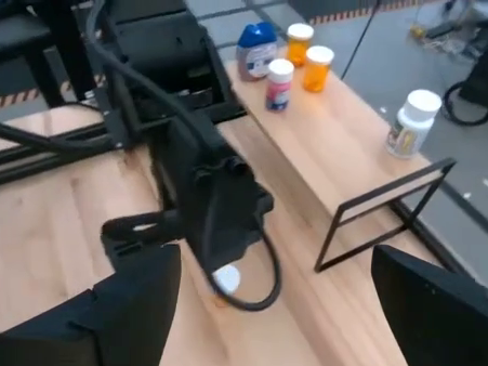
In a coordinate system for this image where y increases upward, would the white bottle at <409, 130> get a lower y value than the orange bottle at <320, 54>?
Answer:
yes
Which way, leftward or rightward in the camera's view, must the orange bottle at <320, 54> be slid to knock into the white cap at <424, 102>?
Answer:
rightward
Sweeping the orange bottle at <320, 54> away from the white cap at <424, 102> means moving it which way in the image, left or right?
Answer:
left
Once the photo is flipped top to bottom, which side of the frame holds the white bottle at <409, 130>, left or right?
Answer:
right
